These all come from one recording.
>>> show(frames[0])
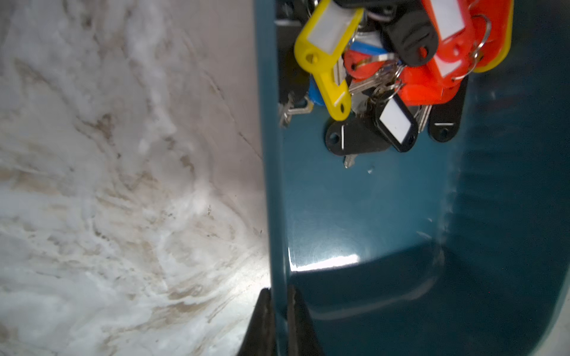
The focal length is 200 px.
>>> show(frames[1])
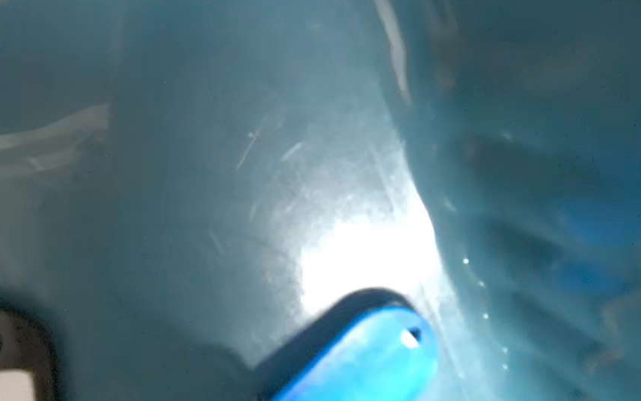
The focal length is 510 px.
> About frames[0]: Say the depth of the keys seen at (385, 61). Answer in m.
0.104 m
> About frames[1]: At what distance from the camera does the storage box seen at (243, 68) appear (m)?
0.078 m
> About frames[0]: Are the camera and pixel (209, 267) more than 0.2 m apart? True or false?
false
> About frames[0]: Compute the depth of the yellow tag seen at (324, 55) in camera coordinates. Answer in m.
0.092 m
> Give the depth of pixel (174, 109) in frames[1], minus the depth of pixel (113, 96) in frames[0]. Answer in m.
-0.025 m
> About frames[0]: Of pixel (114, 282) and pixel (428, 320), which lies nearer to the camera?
pixel (114, 282)
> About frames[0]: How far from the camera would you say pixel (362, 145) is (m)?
0.124 m
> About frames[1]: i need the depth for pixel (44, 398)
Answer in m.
0.087 m
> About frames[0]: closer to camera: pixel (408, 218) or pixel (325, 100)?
pixel (325, 100)
